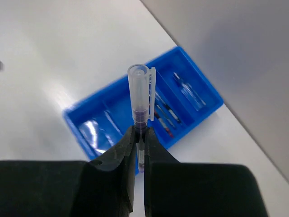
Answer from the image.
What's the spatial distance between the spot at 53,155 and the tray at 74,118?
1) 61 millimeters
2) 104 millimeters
2)

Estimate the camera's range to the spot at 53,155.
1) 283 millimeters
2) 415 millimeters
2)

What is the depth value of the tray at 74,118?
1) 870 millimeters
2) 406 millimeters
2)

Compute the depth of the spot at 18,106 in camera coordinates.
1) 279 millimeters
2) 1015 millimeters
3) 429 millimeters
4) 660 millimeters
3)

